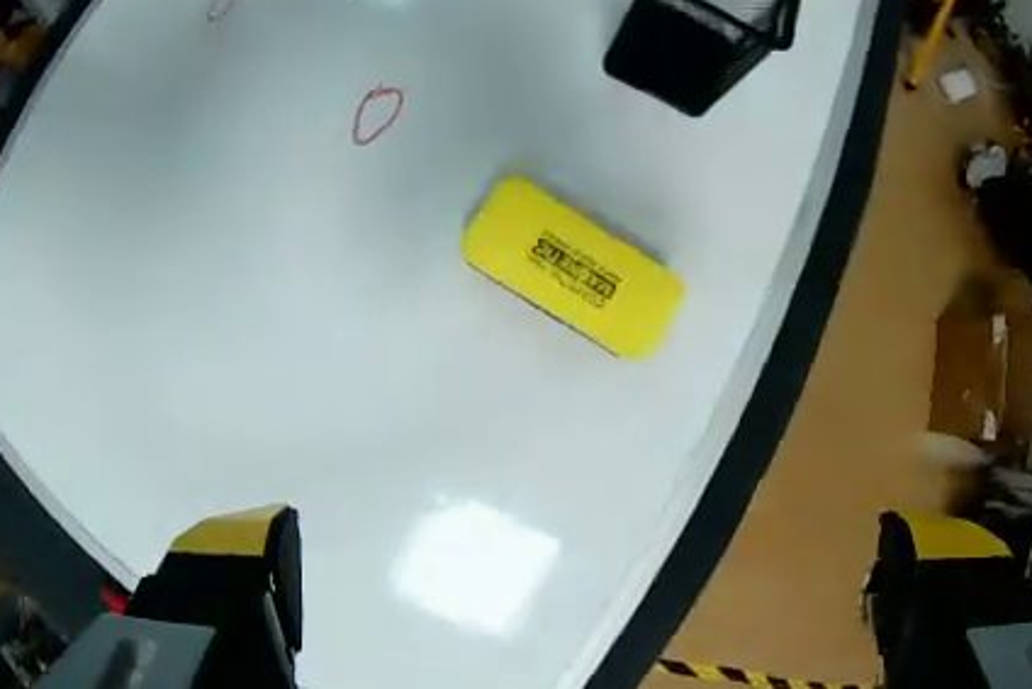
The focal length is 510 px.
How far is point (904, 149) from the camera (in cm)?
135.3
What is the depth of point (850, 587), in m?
1.18
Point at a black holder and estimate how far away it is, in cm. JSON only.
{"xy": [726, 30], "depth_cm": 21.1}
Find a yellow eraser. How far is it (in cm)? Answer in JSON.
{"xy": [531, 242], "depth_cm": 24.8}
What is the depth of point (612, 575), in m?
0.27
